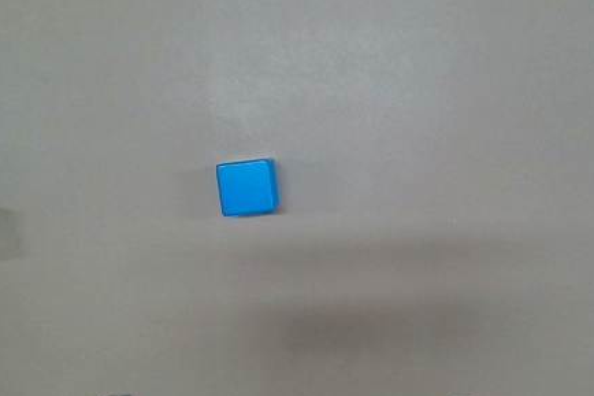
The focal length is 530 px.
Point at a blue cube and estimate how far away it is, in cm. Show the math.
Position in the image: (248, 182)
Edge pixels: (219, 191), (276, 184)
Span in pixels = √((276 - 219)² + (191 - 184)²) = 57 px
Physical span ≈ 5.5 cm
Distance from the camera = focal length × physical span / span in pixels = 530 × 5.5 / 57 = 51.1 cm
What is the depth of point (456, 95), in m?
0.53
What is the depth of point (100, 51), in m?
0.53
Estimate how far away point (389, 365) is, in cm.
57.4
